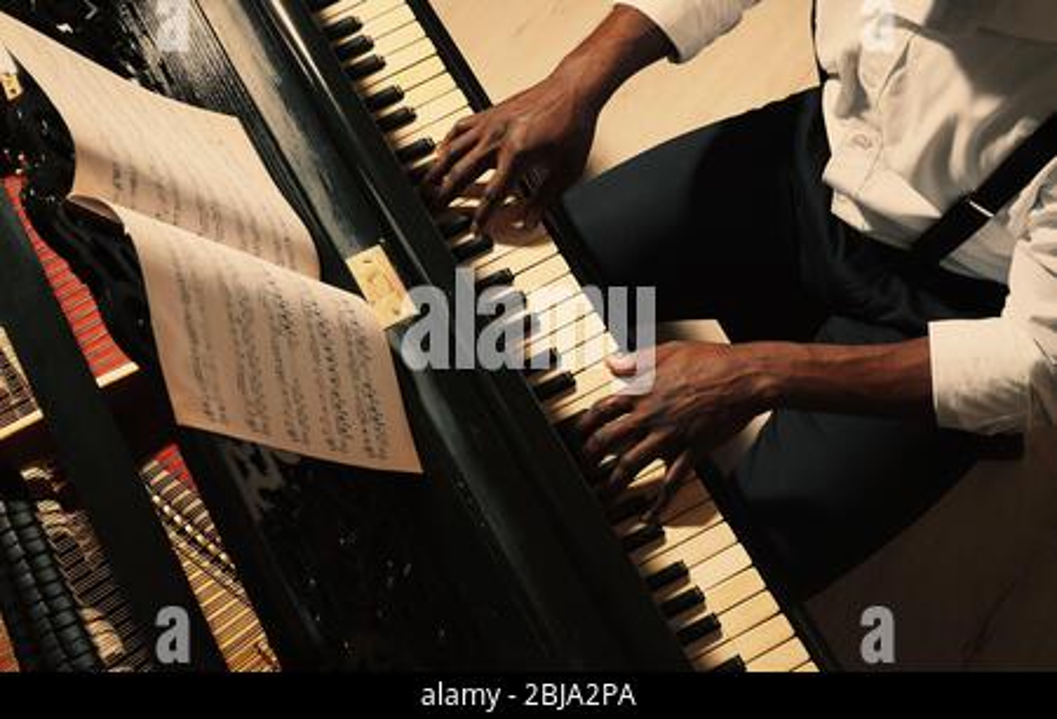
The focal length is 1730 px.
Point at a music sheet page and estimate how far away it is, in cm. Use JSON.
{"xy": [271, 353], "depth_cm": 127.5}
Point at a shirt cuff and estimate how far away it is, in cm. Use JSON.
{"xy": [983, 377], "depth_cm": 144.8}
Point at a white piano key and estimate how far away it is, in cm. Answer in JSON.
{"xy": [748, 644], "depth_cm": 142.5}
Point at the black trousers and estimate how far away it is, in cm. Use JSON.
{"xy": [788, 290], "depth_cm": 174.4}
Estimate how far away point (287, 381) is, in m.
1.28
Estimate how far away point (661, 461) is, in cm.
148.1
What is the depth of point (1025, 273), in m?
1.41
